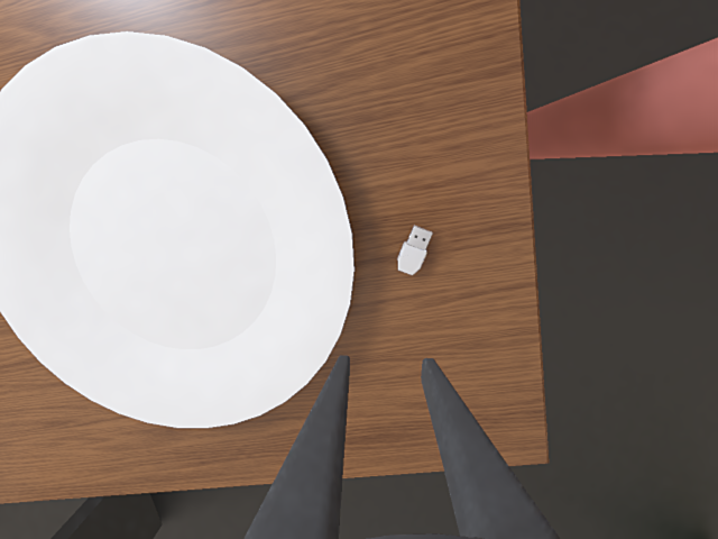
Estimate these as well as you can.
A straight line from the USB stick @ <414, 250> to pixel <149, 109> would be 180mm long.
The plate @ <167, 231> lies at roughly 247mm from the camera.
The direct distance between pixel <167, 70> and the plate @ <167, 231> works out to 97mm.
The USB stick @ <414, 250> is at a depth of 230mm.
In this image, the depth of pixel <449, 23> is roughly 203mm.
The direct distance between pixel <554, 410> and pixel <449, 23> works out to 1209mm.
